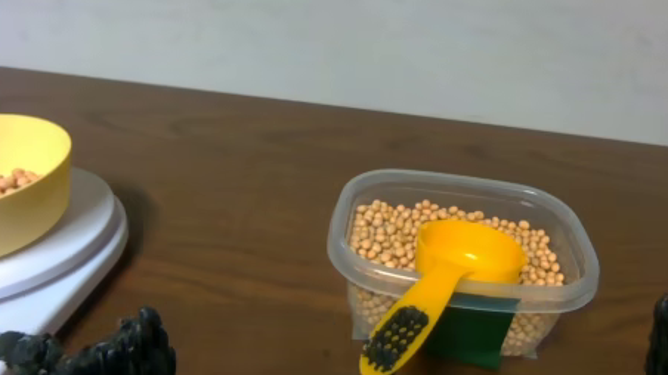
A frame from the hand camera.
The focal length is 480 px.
[request] From the jaws, how far left or right is the yellow scoop in mm? Use signs: + is right.
[reply] 44
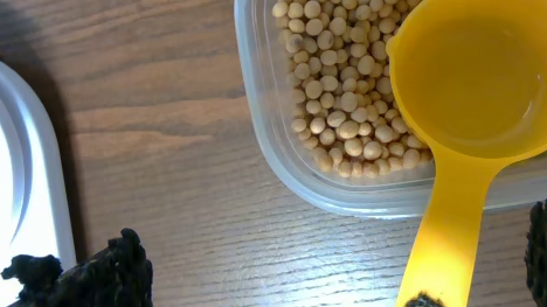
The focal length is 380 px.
[request] From the jaws, how far left or right is the white scale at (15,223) in mm? Use signs: + is right.
[reply] -174
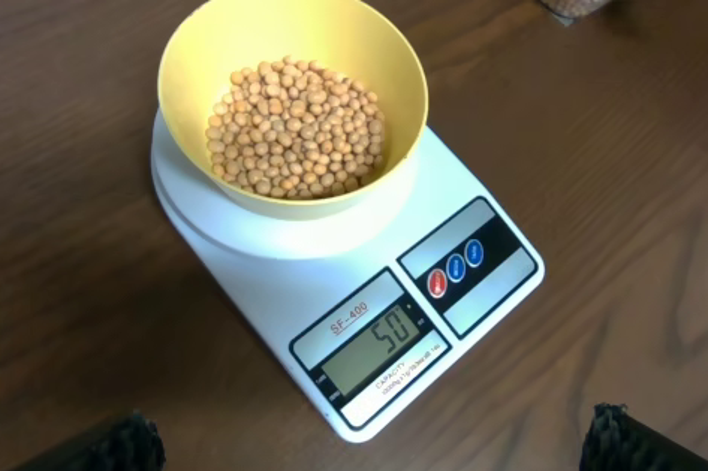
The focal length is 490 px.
[request] From the jaws, how far left or right is the pale yellow bowl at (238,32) in mm? Use signs: + is right.
[reply] -69
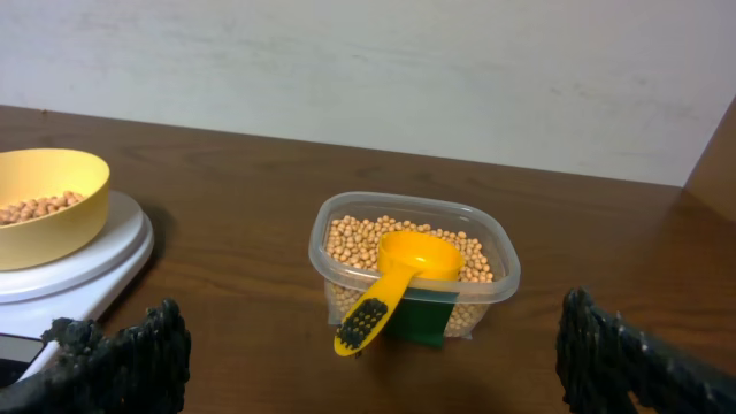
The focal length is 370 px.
[request] From the jaws, how far left or right is the yellow scoop in mm? Count right as positive.
[reply] 44
